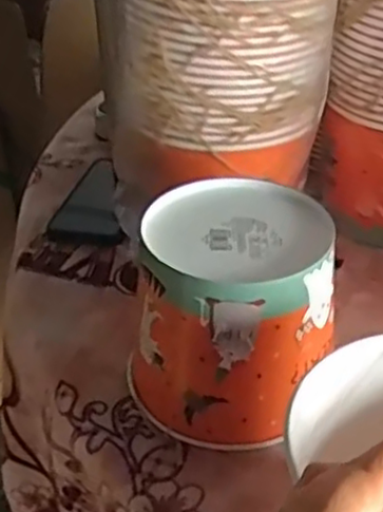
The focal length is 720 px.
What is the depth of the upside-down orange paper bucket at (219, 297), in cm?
51.3
